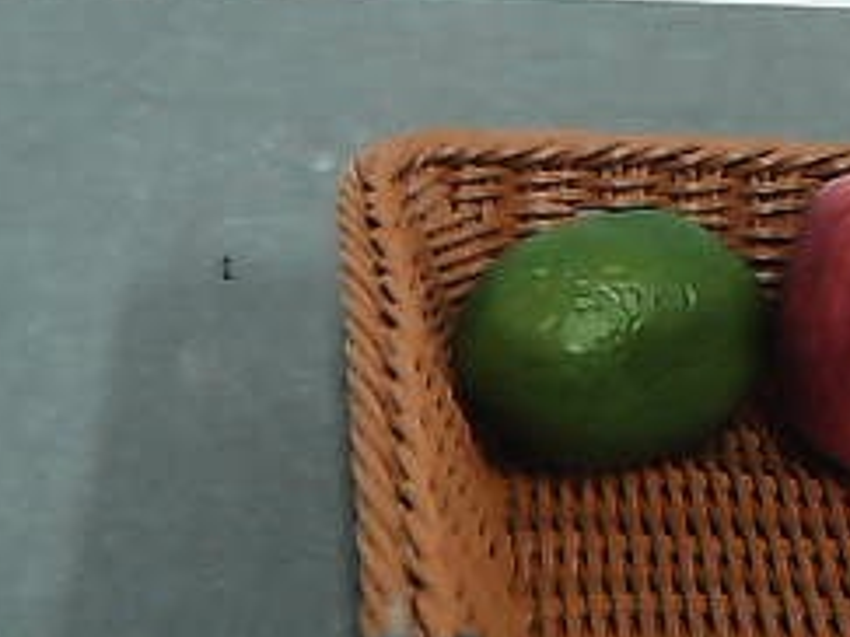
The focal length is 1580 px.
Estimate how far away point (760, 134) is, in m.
0.607
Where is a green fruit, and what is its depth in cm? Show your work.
Position in the image: (613, 330)
Edge pixels: (456, 339), (760, 339)
Apparent size = 760 − 456 = 304 px
Real size ≈ 7.0 cm
Distance = focal length × real size ÷ apparent size = 1580 × 7.0 ÷ 304 = 36.4 cm
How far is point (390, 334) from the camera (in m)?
0.314
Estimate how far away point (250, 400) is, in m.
0.412
